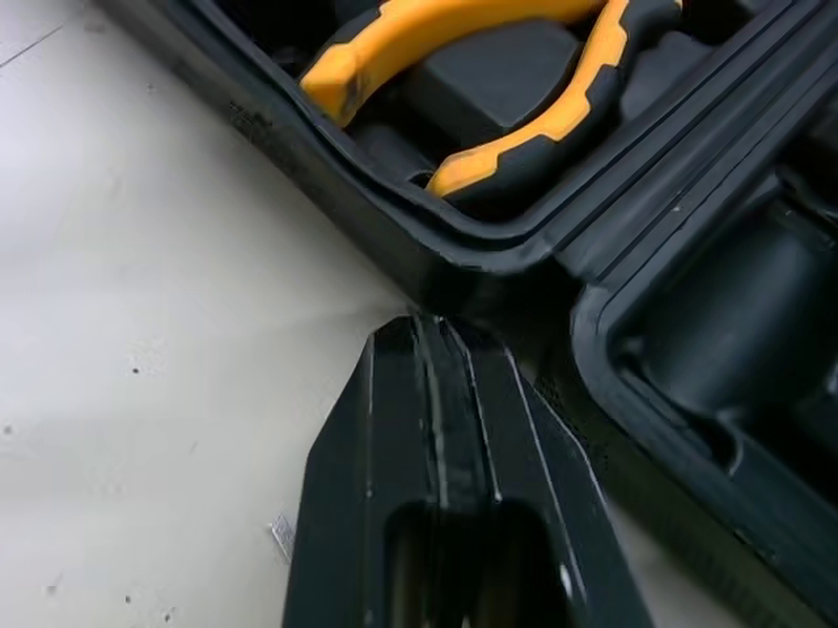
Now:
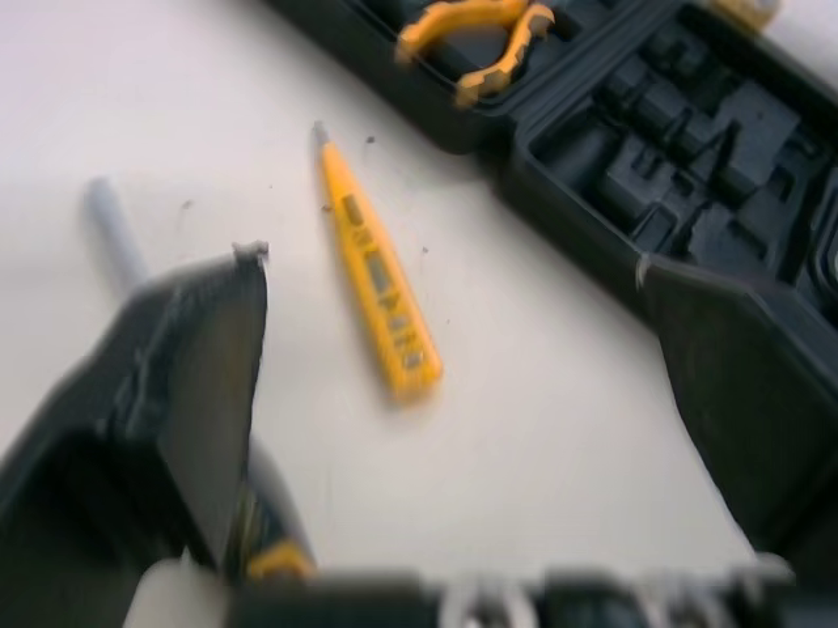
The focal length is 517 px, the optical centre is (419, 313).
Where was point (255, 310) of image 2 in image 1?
on the gripper
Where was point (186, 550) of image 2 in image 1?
on the gripper
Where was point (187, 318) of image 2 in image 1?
on the gripper
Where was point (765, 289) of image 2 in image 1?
on the gripper
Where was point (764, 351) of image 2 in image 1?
on the gripper
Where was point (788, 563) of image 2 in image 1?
on the gripper
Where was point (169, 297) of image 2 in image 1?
on the gripper
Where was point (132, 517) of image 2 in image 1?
on the gripper
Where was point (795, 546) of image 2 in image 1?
on the gripper
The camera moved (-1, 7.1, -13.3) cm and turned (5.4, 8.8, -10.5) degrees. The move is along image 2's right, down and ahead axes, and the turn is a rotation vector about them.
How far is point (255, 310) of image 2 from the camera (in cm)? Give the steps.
In image 1: it moves with the camera, so can't triangulate
Depth by eye ~ 9.1 cm
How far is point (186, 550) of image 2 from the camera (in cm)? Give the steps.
In image 1: it moves with the camera, so can't triangulate
Depth by eye ~ 6.7 cm
